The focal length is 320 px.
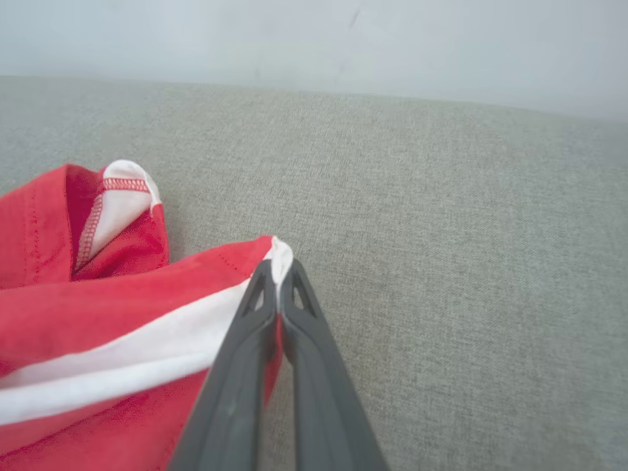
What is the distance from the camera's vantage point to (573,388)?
0.121 m

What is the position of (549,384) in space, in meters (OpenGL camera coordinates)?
(0.091, -0.057, -0.121)

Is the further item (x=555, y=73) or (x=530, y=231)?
(x=555, y=73)

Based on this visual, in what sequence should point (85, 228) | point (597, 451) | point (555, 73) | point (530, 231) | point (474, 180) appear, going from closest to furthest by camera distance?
point (597, 451)
point (85, 228)
point (530, 231)
point (474, 180)
point (555, 73)

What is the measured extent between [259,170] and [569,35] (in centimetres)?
33.4

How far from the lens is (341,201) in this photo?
7.07 inches

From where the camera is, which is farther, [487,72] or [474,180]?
[487,72]

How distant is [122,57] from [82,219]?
0.415m

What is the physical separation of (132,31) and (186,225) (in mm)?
384

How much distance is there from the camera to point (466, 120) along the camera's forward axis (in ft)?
0.735

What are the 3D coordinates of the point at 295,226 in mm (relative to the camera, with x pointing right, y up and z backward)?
(-10, 5, -170)

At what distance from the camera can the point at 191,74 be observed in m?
0.437

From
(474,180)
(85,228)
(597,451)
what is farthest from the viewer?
(474,180)

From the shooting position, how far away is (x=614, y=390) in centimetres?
12.0

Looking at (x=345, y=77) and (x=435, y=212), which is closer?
(x=435, y=212)

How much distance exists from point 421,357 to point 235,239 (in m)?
0.105

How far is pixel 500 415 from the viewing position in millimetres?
116

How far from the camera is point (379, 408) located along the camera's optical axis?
118 mm

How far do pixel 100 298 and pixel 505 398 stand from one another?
0.156m

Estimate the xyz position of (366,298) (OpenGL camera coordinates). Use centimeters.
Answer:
(2.4, -2.9, -14.4)

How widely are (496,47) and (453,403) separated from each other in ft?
1.180

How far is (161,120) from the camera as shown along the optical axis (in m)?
0.240

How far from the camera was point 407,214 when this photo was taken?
0.564ft
